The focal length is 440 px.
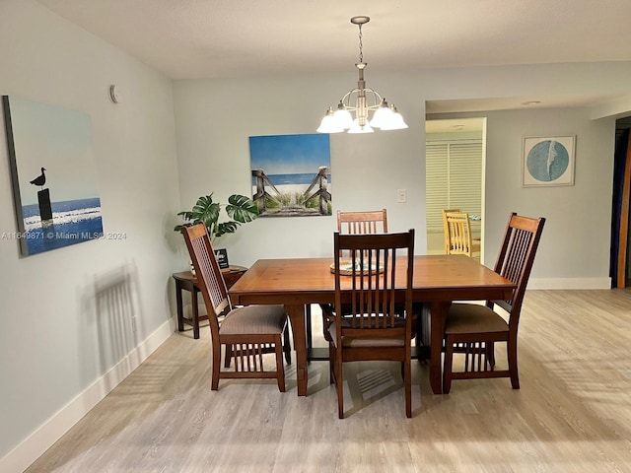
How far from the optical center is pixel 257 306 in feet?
9.61

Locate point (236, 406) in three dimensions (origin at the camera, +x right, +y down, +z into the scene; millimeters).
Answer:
(-459, 984, 2564)

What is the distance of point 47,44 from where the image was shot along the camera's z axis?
7.60ft

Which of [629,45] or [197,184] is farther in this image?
[197,184]

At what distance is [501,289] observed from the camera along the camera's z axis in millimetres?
2361

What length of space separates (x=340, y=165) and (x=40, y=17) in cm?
248

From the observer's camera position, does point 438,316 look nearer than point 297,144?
Yes

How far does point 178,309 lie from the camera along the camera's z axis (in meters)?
3.83

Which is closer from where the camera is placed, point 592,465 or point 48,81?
point 592,465

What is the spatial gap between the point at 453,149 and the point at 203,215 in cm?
476

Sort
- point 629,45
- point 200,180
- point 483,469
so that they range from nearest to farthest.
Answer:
point 483,469, point 629,45, point 200,180

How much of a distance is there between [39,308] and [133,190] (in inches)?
49.0

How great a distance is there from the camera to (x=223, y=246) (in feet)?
13.9

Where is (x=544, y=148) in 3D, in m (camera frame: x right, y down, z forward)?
(2.45, -0.94, 4.74)

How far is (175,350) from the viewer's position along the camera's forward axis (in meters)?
3.46

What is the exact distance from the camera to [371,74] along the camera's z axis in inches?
155

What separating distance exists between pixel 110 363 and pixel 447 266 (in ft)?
7.35

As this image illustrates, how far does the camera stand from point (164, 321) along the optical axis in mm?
3709

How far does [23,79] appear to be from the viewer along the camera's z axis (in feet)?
6.98

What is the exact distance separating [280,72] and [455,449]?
3149mm

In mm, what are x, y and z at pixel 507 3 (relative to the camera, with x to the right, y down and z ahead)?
(1045, -1270, 2414)

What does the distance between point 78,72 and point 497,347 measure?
11.0ft

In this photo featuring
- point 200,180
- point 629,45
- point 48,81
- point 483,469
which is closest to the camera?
point 483,469
